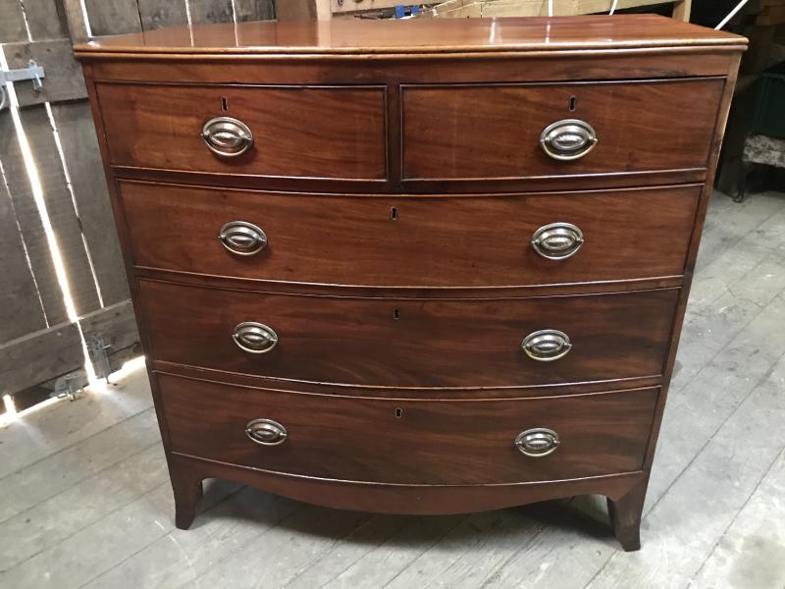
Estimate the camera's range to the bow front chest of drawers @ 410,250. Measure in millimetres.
Around 1721 mm
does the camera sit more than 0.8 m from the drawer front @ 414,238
Yep
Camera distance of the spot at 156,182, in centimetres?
Around 175.2 cm
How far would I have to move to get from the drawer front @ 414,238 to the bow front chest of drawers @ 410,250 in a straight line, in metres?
Around 0.024 m
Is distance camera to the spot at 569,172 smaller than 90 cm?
Nope
